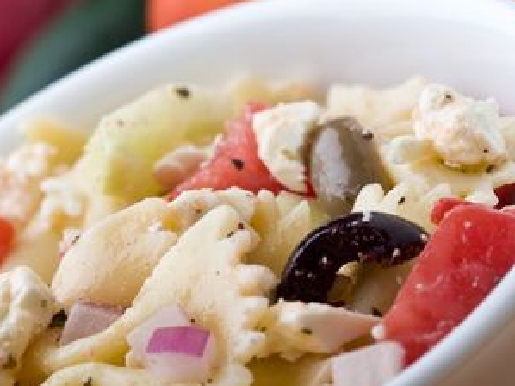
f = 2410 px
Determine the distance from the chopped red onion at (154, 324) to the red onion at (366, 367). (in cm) 2.7
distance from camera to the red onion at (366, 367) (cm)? 27.7
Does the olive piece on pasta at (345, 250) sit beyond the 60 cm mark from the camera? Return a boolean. false
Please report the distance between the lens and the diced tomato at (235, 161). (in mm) 320
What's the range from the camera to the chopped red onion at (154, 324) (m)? 0.290
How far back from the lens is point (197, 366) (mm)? 286
